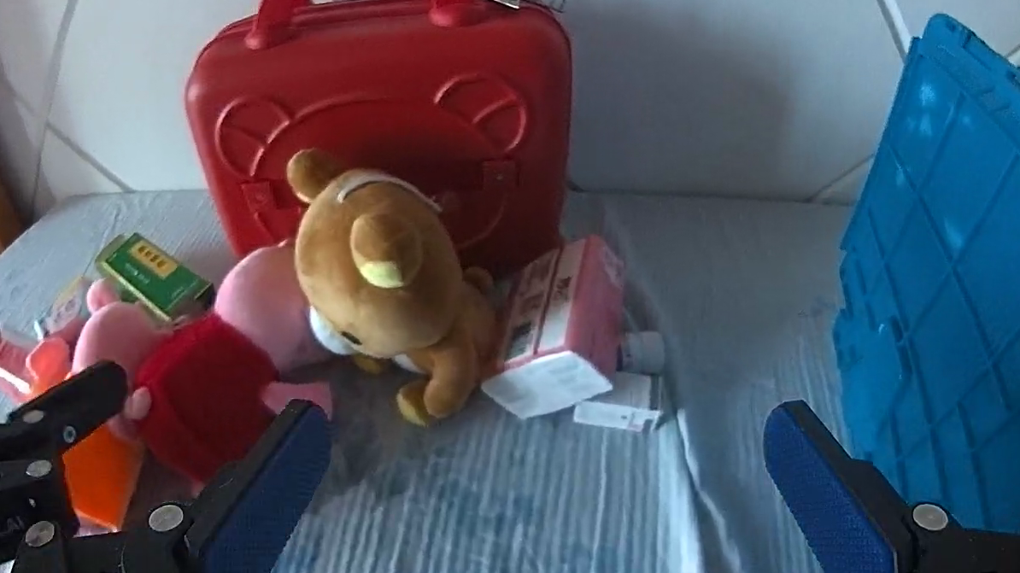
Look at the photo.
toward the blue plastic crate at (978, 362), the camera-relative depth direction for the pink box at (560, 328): closer
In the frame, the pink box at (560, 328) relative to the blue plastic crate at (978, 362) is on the left.
